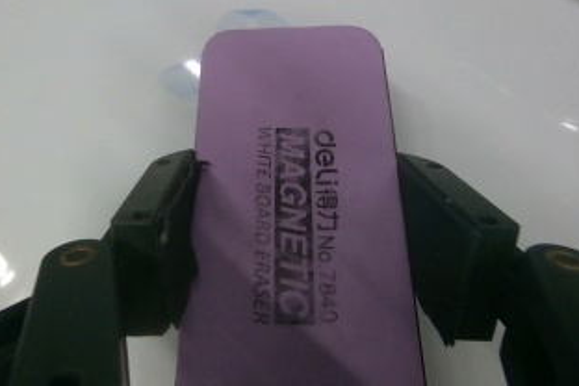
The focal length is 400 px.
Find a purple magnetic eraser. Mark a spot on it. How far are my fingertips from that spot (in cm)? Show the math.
Where the fingertips would meet: pixel (285, 186), depth: about 11.2 cm
Purple magnetic eraser: pixel (299, 318), depth: about 7.6 cm
Forward = object depth - fingertip depth = 7.6 - 11.2 = -3.6 cm
Right of the fingertips: about 0.0 cm
Down from the fingertips: about 2.3 cm
Distance = sqrt(forward^2 + right^2 + down^2) = sqrt((-3.6)^2 + 0.0^2 + 2.3^2) = 4.3 cm
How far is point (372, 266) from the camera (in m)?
0.08
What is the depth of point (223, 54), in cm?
9.7
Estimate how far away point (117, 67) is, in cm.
14.7
